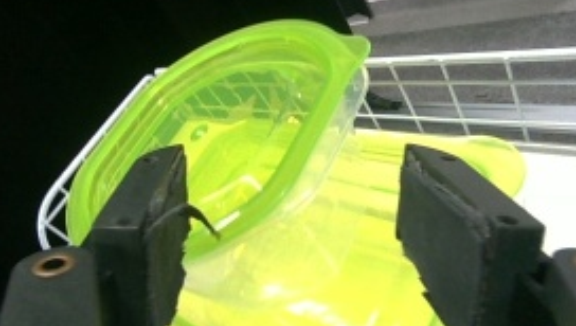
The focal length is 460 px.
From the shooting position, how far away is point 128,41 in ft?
4.001

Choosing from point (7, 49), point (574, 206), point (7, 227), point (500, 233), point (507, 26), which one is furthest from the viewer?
point (507, 26)

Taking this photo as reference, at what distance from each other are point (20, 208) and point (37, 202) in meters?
0.043

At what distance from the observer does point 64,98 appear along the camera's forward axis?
112.6 centimetres

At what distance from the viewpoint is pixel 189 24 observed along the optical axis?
1.332 m

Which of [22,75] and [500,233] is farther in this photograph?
[22,75]

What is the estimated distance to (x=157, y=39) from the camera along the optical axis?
4.194 feet

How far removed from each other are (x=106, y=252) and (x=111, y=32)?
4.076ft

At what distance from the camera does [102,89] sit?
47.19 inches

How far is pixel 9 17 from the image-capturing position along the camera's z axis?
98.9 centimetres

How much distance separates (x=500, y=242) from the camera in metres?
0.072

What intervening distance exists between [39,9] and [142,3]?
27.7 centimetres

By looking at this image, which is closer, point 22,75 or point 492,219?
point 492,219

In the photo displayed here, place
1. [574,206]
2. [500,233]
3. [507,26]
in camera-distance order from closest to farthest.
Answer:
[500,233]
[574,206]
[507,26]

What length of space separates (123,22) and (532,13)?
4.045ft

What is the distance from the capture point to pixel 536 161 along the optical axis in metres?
0.205

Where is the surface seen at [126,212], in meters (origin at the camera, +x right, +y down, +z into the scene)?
(-0.028, 0.009, 0.077)

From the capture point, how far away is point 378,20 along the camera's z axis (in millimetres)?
1852

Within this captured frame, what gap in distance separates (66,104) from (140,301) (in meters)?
1.199

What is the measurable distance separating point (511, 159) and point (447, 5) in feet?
5.622

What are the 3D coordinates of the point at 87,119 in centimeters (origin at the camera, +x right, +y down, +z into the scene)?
(-53.3, -11.5, 118.6)

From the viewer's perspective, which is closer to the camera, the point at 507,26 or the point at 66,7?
the point at 66,7

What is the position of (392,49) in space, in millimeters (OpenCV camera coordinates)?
(376, -411, 1690)
